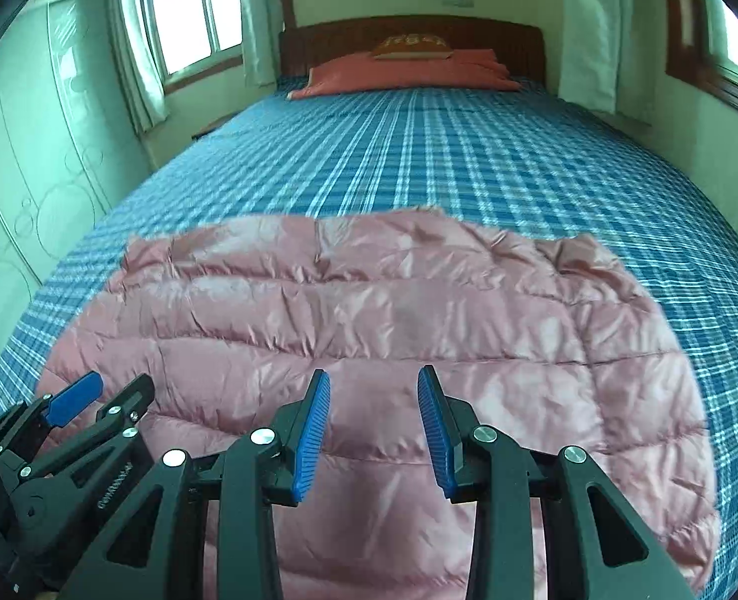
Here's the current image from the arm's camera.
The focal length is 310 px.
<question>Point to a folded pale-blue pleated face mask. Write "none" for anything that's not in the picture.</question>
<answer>none</answer>
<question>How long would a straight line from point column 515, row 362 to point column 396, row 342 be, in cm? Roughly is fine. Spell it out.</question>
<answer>Eight centimetres.</answer>
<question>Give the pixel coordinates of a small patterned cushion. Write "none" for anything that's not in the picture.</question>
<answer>column 412, row 47</answer>
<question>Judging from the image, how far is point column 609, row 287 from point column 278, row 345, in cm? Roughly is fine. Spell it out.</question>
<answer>Twenty-six centimetres.</answer>
